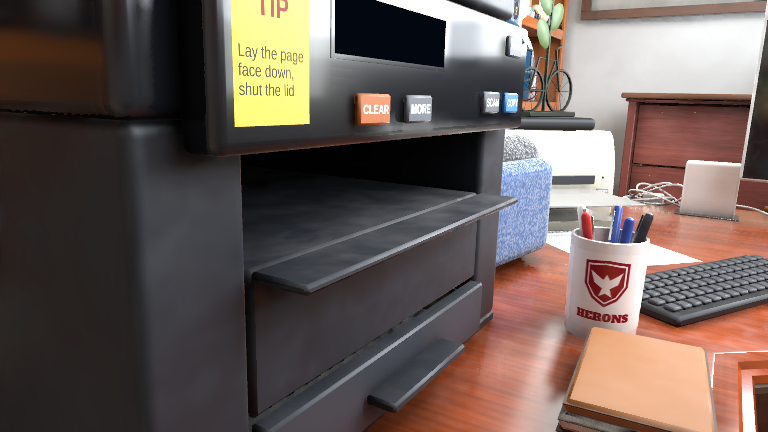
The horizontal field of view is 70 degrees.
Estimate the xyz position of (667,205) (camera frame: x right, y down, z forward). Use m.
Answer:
(0.725, -0.027, 1.404)

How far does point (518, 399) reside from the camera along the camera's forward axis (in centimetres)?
47.4

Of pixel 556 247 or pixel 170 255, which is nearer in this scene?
pixel 170 255

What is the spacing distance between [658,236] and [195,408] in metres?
1.019

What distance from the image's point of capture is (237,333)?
0.290m

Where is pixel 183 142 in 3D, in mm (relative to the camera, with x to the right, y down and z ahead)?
(-88, -32, 241)

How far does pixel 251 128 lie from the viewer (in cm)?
24.5

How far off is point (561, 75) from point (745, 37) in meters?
0.753

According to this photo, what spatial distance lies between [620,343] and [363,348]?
9.31 inches

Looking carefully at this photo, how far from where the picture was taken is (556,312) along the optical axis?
672mm

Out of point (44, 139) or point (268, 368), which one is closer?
point (44, 139)

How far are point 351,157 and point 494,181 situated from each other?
16.6 cm

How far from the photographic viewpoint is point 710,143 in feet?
6.362

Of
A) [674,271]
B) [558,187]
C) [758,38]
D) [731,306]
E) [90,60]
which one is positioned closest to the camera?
[90,60]

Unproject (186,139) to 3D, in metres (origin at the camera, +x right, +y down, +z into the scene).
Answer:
(-0.086, -0.033, 0.239)

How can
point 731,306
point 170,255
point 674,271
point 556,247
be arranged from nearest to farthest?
1. point 170,255
2. point 731,306
3. point 674,271
4. point 556,247

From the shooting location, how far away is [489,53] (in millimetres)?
465

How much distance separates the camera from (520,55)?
51.6cm

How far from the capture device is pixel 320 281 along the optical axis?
0.281m

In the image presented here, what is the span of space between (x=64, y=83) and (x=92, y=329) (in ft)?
0.372

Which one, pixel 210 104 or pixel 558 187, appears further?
pixel 558 187

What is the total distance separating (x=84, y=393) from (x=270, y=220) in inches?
6.82

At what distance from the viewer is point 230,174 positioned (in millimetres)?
271
